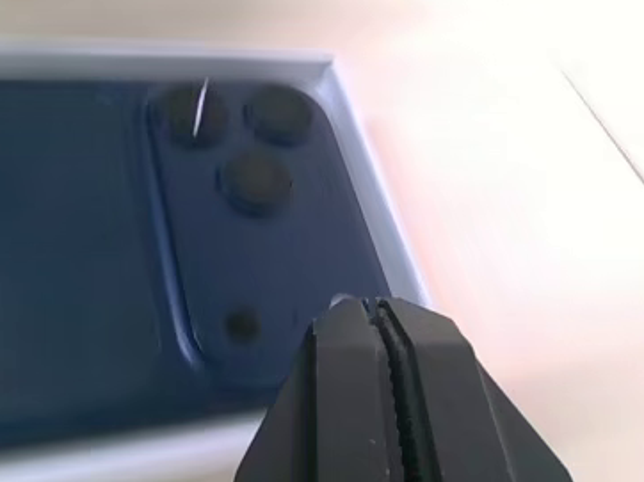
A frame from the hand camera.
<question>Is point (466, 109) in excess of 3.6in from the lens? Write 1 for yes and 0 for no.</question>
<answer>1</answer>
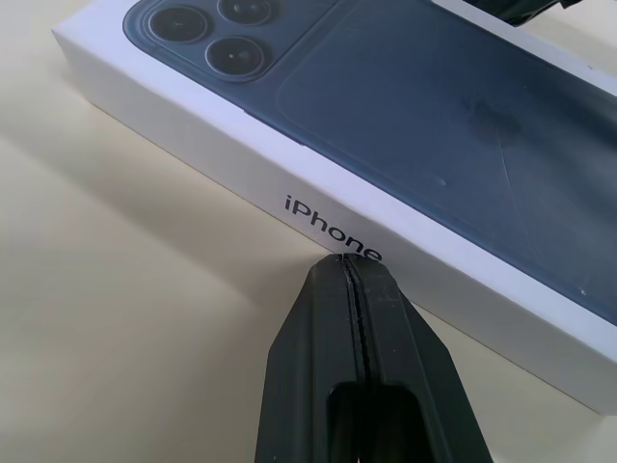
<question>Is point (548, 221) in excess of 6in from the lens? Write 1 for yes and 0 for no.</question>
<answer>0</answer>
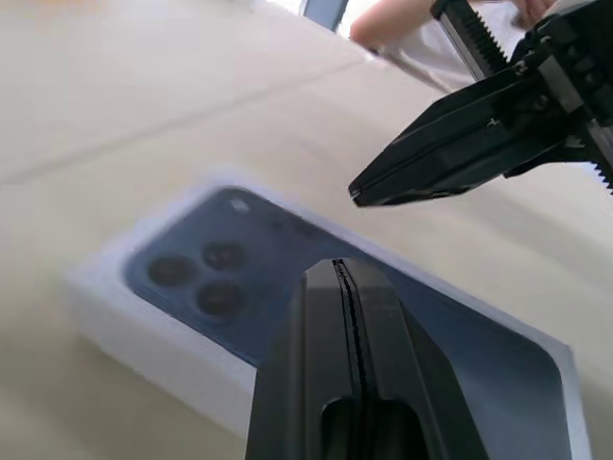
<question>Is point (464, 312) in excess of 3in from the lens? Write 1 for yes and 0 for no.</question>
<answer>1</answer>
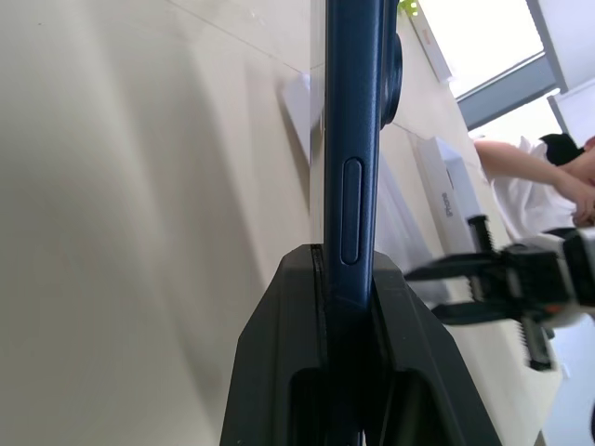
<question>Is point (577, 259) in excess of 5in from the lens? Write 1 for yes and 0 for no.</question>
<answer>1</answer>
